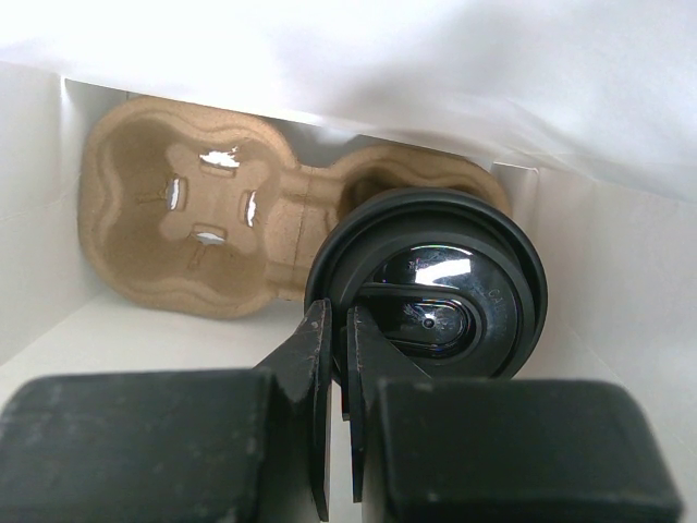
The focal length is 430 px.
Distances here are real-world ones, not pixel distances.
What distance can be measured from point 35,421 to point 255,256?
8.04 inches

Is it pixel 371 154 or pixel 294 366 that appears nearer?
pixel 294 366

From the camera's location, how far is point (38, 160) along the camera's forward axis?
163 millimetres

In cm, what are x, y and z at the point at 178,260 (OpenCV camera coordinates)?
(-9.2, 0.0, 22.6)

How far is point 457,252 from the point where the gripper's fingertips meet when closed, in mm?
45

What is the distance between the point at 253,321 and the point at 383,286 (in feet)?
0.35

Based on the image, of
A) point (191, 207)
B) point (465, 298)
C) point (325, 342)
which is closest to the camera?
point (325, 342)

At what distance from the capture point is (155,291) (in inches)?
8.51

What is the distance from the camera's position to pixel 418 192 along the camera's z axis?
0.457 ft

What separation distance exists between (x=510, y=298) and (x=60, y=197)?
0.19 meters

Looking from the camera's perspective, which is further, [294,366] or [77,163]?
[77,163]

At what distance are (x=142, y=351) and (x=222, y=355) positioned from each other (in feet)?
0.12

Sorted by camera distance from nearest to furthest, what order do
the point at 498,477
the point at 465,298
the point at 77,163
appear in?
the point at 498,477 < the point at 465,298 < the point at 77,163

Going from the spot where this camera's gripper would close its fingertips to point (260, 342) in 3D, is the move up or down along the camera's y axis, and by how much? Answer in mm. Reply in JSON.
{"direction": "down", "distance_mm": 23}

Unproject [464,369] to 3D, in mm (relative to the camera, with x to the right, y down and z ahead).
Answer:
(41, 39, 152)

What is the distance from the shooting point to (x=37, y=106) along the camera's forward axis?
0.16 m

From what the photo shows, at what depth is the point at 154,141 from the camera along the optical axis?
0.20m

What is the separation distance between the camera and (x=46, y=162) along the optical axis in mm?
168

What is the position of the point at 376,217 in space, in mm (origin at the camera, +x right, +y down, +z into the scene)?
(9, -14, 140)

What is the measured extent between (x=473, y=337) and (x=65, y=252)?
0.580ft

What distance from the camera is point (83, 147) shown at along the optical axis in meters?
0.19

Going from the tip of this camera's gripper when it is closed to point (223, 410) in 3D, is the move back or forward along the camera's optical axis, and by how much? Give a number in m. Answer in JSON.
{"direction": "back", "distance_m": 0.115}

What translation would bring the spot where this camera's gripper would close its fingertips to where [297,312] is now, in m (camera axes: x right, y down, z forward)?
(-0.026, 0.010, 0.089)

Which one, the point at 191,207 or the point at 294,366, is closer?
the point at 294,366

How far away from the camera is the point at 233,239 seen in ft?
0.76

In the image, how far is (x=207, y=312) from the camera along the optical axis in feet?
0.73
